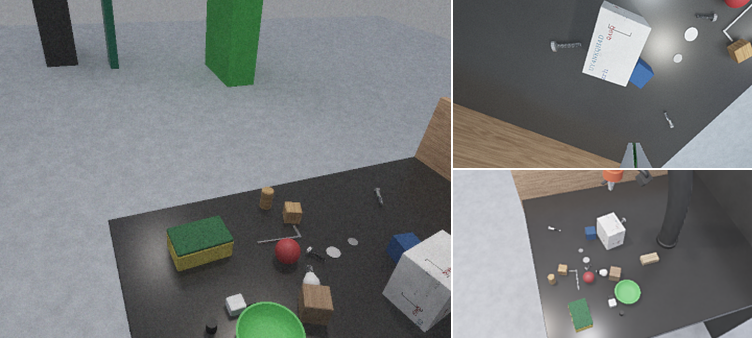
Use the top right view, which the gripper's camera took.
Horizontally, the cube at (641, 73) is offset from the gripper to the right.
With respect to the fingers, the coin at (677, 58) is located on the right.
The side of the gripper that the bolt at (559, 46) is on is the left.
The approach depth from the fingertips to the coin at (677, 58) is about 283 millimeters.
